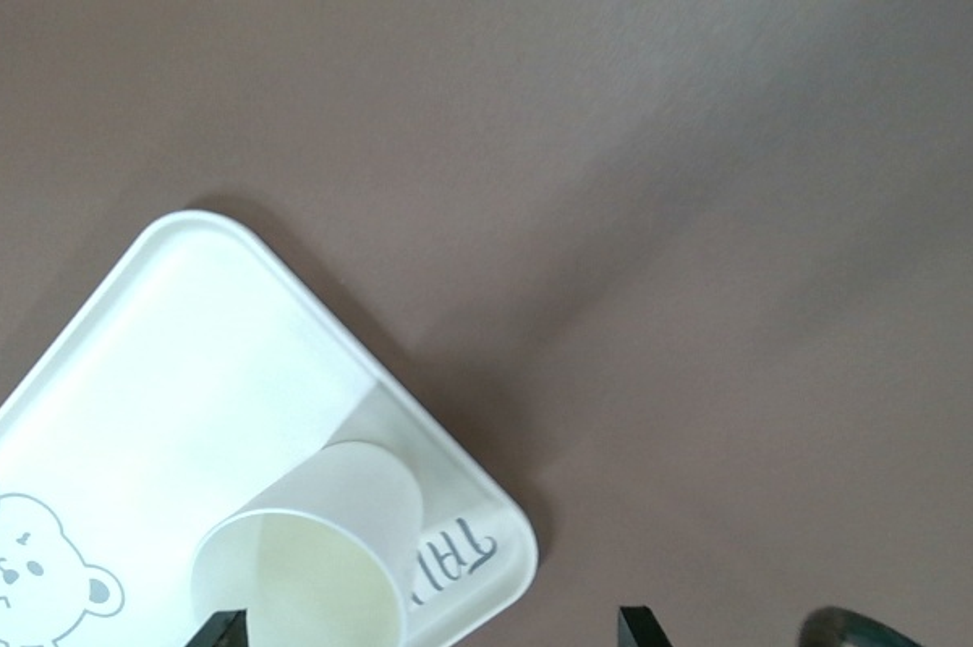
(1) Suppose the image is mirrored so that its top and bottom trade places. Is the tray located at (203, 372) then on the right or left side?
A: right
B: left
Solution: B
(2) Would the tray located at (203, 372) appear on the right or left if this photo were shown unmirrored?
A: left
B: right
Solution: A
